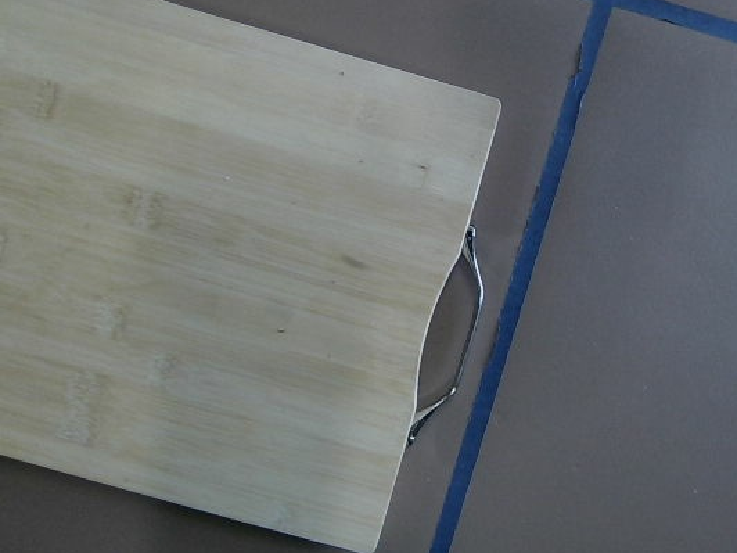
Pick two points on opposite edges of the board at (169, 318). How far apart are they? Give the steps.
Physical span ≈ 24.0 cm
Endpoints: (122, 487), (252, 28)
Span in the image = √((252 - 122)² + (487 - 28)²) = 477 px
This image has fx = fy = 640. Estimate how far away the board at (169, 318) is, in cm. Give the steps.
Distance = focal length × physical span / span in the image = 640 × 24.0 / 477 = 32.2 cm
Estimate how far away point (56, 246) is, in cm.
31.9
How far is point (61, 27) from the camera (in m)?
0.319
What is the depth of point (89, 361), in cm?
32.0
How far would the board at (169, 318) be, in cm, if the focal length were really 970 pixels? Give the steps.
Distance = focal length × physical span / span in the image = 970 × 24.0 / 477 = 48.8 cm
